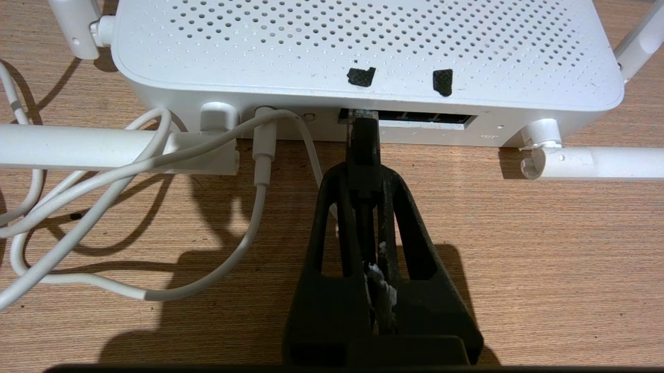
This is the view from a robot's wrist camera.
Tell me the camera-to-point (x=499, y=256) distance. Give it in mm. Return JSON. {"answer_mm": 143}
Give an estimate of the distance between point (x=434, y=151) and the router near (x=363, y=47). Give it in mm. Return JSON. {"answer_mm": 62}
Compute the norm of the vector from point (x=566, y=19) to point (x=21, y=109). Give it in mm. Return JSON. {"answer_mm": 222}
